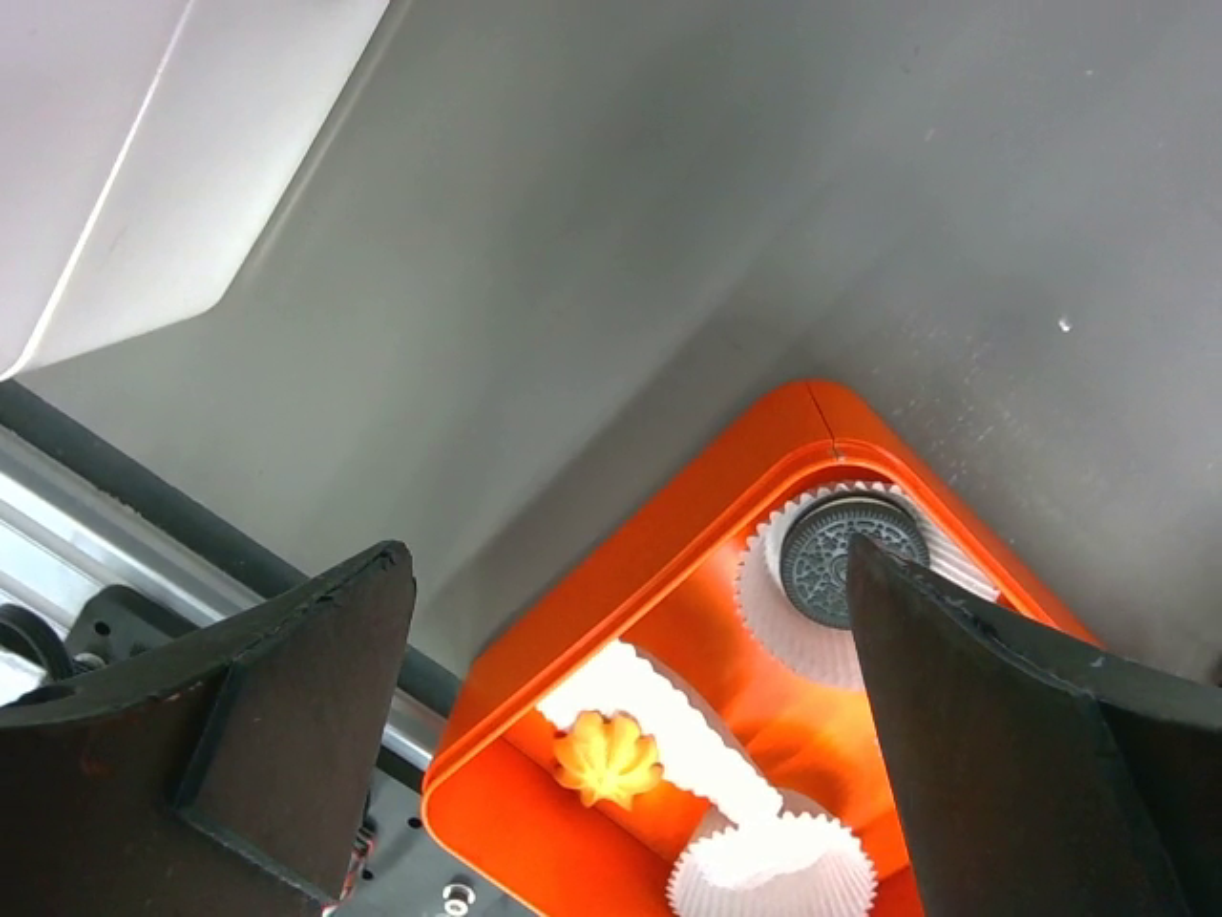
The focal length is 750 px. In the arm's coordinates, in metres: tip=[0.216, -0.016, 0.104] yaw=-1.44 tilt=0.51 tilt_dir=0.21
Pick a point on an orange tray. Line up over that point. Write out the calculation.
Orange tray: pixel (655, 587)
Where the gripper would land: (641, 417)
Offset right in the picture ≈ 0.005 m
Offset up in the picture ≈ -0.030 m
Picture right, in the arm's axes = (cos(yaw), sin(yaw)) = (cos(-1.44), sin(-1.44)) = (0.130, -0.991)
Picture up, in the arm's axes = (-sin(yaw), cos(yaw)) = (0.991, 0.130)
Move = offset right × picture right + offset up × picture up = 0.005 × (0.130, -0.991) + (-0.030) × (0.991, 0.130) = (-0.029, -0.009) m
Goal = tip + move = (0.216, -0.016) + (-0.029, -0.009) = (0.187, -0.025) m
Length of the move = √((-0.029)² + (-0.009)²) = 0.030 m
Already lined up (within 0.02 m)? 0.030 ≥ 0.02, so no
